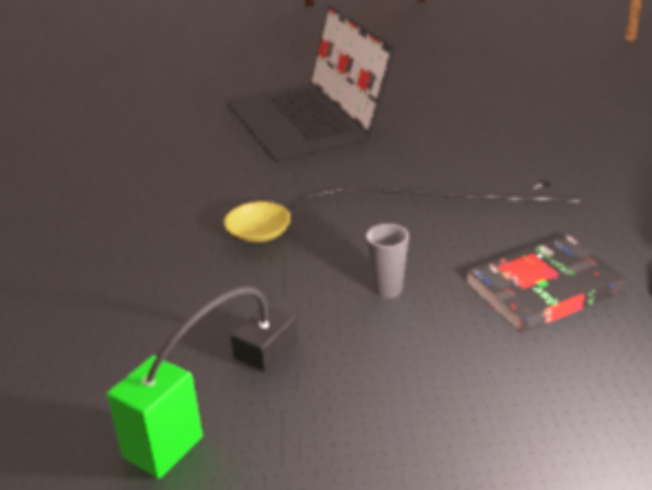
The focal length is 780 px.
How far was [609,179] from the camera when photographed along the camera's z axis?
5.054ft

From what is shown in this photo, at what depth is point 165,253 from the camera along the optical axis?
139.6cm

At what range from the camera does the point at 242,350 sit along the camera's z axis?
1.140m

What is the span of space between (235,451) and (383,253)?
36.8 centimetres

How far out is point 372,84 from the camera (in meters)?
1.706

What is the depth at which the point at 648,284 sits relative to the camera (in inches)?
48.73

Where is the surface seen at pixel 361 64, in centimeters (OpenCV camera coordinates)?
(8.1, -41.1, 174.8)

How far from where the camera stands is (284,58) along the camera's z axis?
2.166 m

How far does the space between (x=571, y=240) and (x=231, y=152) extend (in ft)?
2.494

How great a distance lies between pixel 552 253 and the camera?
1.295 metres

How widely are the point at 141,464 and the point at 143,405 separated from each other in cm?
10.6

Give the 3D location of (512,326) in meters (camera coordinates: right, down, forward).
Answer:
(0.286, 0.123, 1.190)

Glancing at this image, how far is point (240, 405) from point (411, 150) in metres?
0.786

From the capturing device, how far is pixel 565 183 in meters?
1.534
